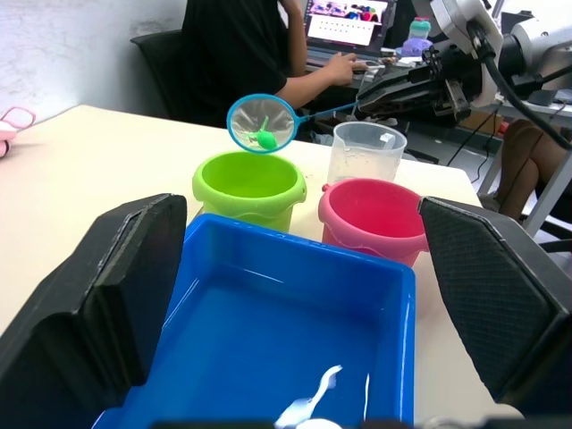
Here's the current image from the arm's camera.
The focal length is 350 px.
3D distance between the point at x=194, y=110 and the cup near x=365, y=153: 26 inches.
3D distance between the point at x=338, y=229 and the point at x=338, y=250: 1 inch.
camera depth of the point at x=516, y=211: 47 inches.
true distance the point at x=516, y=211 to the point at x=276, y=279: 47 inches.
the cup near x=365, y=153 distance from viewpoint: 14 inches.
